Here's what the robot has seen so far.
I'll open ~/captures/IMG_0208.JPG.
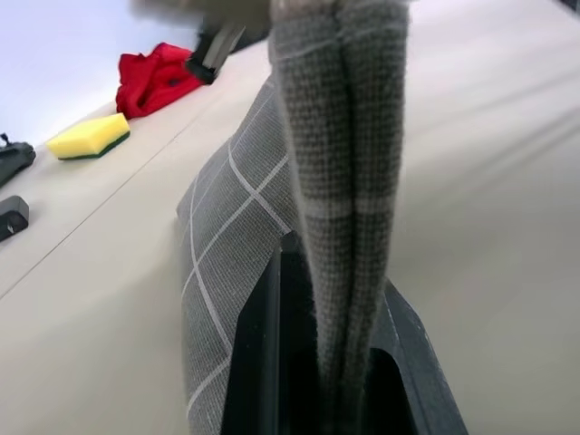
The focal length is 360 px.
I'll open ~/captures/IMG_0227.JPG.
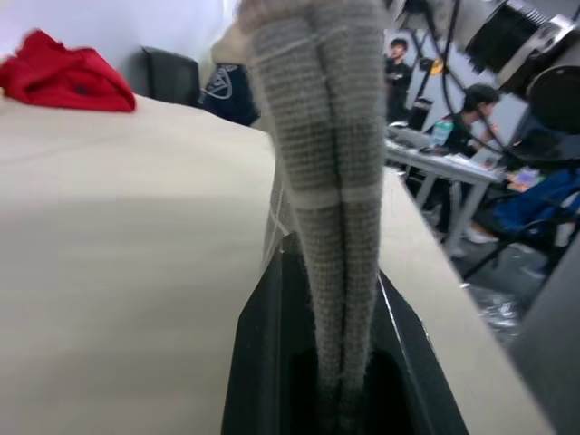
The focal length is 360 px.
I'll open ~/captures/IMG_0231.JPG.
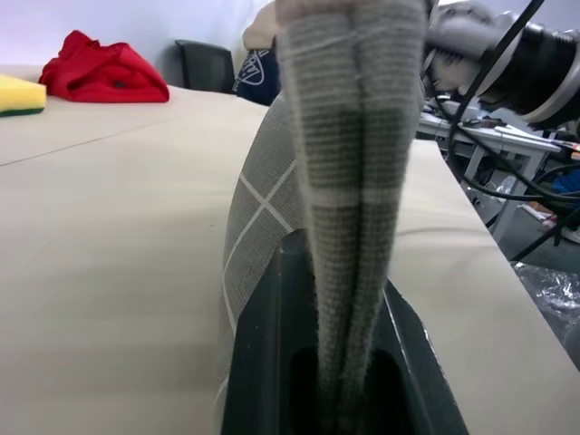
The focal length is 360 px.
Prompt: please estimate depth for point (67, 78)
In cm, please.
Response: It's about 50.5cm away.

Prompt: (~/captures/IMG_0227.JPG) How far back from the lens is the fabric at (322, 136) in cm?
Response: That's 5.6cm.

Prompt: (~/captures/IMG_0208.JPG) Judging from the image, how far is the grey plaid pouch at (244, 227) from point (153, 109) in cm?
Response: About 52.4cm apart.

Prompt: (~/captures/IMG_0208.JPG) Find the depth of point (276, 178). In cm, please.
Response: Its depth is about 11.7cm.

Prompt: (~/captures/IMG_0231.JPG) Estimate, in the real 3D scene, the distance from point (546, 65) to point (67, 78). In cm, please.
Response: It's about 56.6cm.

